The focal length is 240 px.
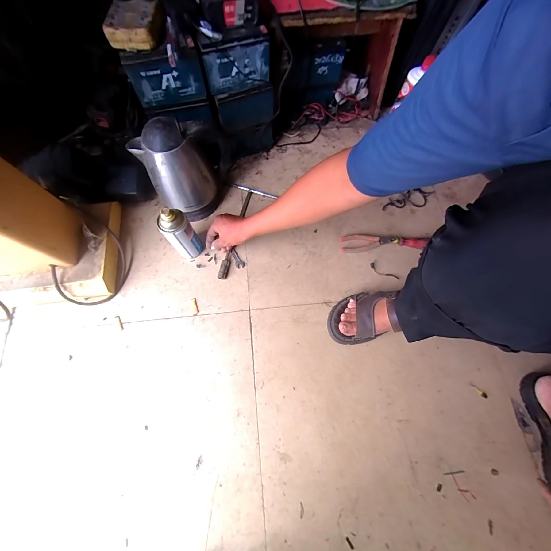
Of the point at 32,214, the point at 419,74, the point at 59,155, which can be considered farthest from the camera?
the point at 419,74

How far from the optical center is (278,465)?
20.34 inches

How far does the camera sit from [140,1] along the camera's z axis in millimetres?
474

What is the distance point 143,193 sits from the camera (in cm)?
67.6

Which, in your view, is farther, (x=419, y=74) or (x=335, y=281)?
(x=419, y=74)

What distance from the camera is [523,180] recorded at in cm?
17.8

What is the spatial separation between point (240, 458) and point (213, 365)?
0.665 ft

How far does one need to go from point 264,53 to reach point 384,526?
1048 millimetres

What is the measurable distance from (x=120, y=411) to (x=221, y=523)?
0.317m

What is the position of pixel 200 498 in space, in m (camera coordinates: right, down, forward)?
(-0.156, 0.464, 0.497)

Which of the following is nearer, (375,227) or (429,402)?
(429,402)

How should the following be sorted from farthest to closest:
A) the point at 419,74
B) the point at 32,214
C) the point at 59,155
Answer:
the point at 419,74, the point at 59,155, the point at 32,214

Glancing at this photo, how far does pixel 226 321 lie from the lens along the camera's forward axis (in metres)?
0.604

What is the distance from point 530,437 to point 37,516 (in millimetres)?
1076

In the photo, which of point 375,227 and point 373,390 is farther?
point 375,227

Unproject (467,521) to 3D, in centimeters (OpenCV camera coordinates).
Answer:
(39.4, 50.4, 49.1)

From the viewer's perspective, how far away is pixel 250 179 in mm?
752

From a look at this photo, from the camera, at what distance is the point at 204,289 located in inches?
24.84

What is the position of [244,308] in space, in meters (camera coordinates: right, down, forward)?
(-0.079, 0.084, 0.618)

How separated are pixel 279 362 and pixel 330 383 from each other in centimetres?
13.2

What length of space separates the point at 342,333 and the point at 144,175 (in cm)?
68.4

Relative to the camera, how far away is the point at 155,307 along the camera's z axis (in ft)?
2.015

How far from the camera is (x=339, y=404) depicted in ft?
1.828
